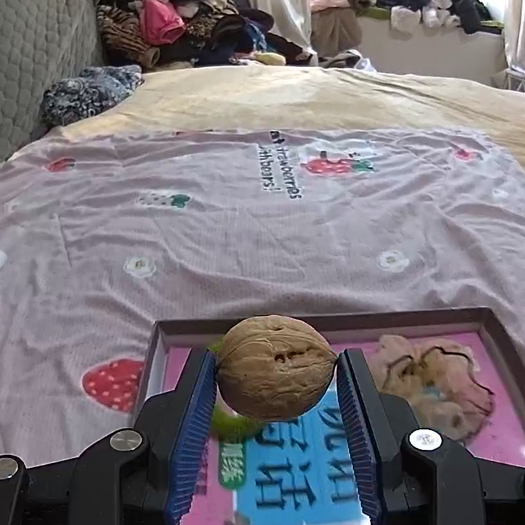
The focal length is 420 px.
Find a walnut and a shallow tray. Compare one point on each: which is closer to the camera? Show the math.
Walnut: pixel (275, 376), depth ≈ 10.9 cm
Shallow tray: pixel (507, 351), depth ≈ 32.8 cm
Depths: 10.9 < 32.8
Answer: walnut
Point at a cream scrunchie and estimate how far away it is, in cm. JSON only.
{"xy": [431, 391], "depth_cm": 27.6}
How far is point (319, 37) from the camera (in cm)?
228.1
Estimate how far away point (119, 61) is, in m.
1.419
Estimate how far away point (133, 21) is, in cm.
140.6
